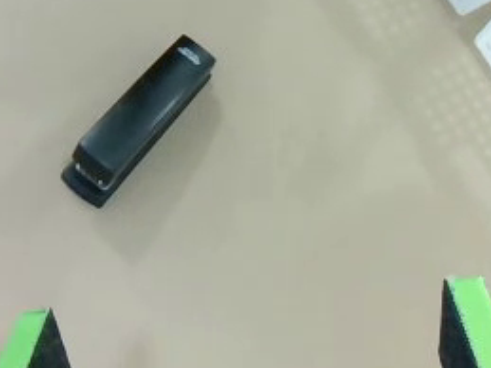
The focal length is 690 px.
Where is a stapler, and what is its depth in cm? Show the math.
Pixel: (141, 122)
Edge pixels: (74, 192), (200, 45)
Apparent size = √((200 - 74)² + (192 - 45)²) = 194 px
True size ≈ 12.0 cm
Depth = focal length × true size / apparent size = 690 × 12.0 / 194 = 42.7 cm
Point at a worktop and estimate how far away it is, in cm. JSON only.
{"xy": [336, 281], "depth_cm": 43.9}
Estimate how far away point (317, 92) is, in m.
0.484
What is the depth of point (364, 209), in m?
0.459
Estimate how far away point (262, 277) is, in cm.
43.1
